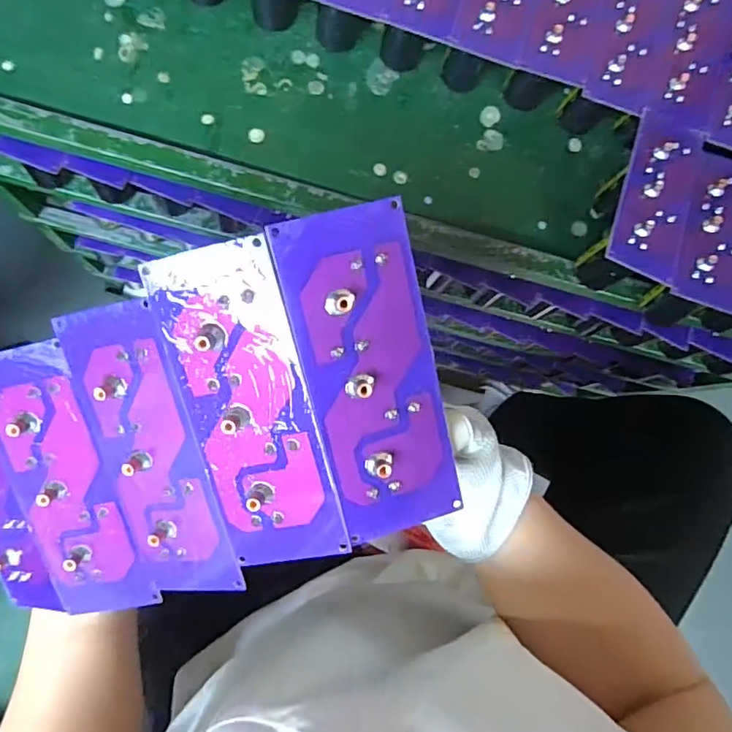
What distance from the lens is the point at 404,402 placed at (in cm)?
23.0

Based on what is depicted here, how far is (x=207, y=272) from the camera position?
21.2cm

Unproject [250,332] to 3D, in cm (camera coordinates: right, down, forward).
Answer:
(-4.6, -1.3, 21.7)

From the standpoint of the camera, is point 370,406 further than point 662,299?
No

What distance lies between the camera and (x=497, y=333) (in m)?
0.65

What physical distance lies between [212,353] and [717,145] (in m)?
0.43

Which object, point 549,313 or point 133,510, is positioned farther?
point 549,313

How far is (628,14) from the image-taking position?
429 mm

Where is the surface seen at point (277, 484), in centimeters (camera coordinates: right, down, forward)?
(-3.8, 5.1, 23.2)

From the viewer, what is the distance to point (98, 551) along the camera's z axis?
26.9cm

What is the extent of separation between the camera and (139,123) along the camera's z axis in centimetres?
41.1

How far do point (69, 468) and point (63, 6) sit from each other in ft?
1.21

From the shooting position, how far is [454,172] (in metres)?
0.45

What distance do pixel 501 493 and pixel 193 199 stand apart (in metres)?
0.35

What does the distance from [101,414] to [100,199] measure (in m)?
0.35

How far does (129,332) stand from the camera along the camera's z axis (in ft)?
0.74

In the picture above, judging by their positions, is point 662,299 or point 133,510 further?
point 662,299

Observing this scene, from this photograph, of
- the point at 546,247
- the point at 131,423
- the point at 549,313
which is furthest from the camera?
the point at 549,313

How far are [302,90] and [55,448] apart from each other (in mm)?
329

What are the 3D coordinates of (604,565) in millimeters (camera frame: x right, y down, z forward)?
(152, 127, 347)

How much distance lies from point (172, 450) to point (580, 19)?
0.43m

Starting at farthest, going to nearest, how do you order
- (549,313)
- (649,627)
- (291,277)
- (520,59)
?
1. (549,313)
2. (520,59)
3. (649,627)
4. (291,277)

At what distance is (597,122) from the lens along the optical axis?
0.48 m
